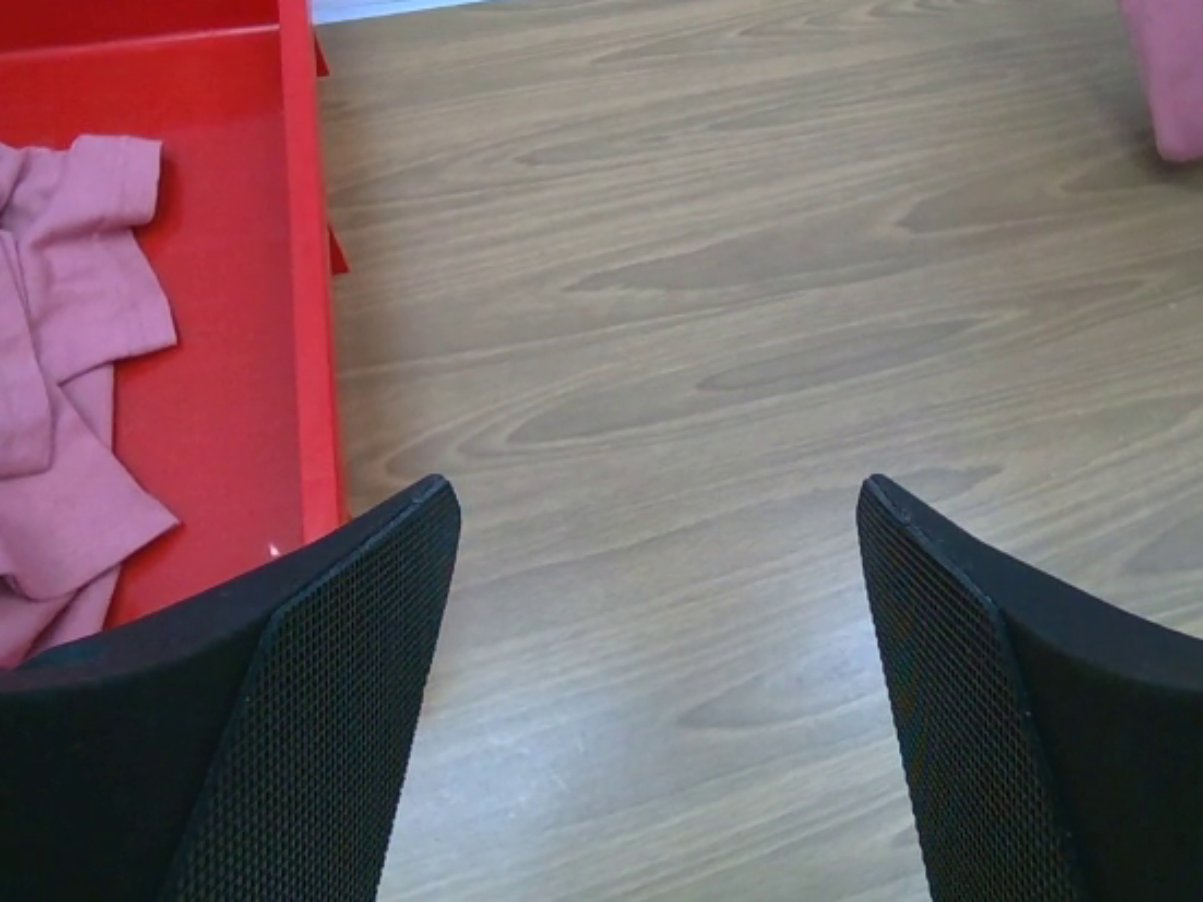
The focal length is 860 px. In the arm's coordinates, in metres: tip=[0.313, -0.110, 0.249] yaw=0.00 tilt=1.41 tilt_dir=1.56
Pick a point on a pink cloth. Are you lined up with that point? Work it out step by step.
Pink cloth: pixel (64, 520)
Going straight down, the gripper lands at: (637, 724)
Offset right in the picture ≈ -0.240 m
Offset up in the picture ≈ 0.073 m
Picture right, in the arm's axes = (cos(yaw), sin(yaw)) = (cos(0.00), sin(0.00)) = (1.000, 0.000)
Picture up, in the arm's axes = (-sin(yaw), cos(yaw)) = (0.000, 1.000)
Move = offset right × picture right + offset up × picture up = -0.240 × (1.000, 0.000) + 0.073 × (0.000, 1.000) = (-0.240, 0.073) m
Goal = tip + move = (0.313, -0.110) + (-0.240, 0.073) = (0.073, -0.037) m
Length of the move = √((-0.240)² + 0.073²) = 0.251 m
Lined up (within 0.02 m)? 0.251 ≥ 0.02, so no
